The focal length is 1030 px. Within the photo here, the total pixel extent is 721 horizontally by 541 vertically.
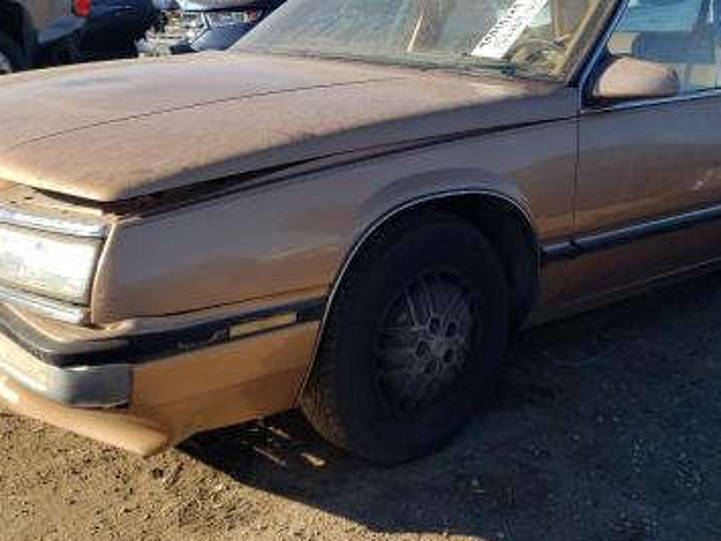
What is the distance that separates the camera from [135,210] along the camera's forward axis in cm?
249

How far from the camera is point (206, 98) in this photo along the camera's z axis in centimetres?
316

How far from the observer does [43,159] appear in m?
2.63

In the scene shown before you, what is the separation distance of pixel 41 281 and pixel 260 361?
0.59 m

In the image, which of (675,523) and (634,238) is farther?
(634,238)

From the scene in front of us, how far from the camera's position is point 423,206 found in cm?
309

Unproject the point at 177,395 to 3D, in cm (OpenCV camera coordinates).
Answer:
(-46, 32, 262)

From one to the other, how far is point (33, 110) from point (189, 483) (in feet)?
3.98

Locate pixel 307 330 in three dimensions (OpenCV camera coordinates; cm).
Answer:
(-14, 16, 281)

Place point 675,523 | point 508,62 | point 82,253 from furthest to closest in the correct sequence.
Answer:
1. point 508,62
2. point 675,523
3. point 82,253

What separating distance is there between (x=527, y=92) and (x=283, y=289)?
119 cm

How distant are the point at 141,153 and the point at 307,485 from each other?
1.18 m

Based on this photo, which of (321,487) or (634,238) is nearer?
(321,487)

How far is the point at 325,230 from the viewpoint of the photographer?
2.78 m

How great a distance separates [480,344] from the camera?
3376mm

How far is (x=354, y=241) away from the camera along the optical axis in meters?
2.85

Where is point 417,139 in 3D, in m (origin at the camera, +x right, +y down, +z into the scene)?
(0.17, -0.39, 3.03)

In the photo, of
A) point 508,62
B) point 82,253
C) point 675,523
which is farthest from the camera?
point 508,62

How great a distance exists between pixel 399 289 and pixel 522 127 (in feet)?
2.37

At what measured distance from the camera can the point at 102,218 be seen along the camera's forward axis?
2.49 meters

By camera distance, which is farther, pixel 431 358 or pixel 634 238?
pixel 634 238

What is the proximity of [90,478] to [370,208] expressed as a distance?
3.99ft

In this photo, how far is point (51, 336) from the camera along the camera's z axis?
2.51 meters
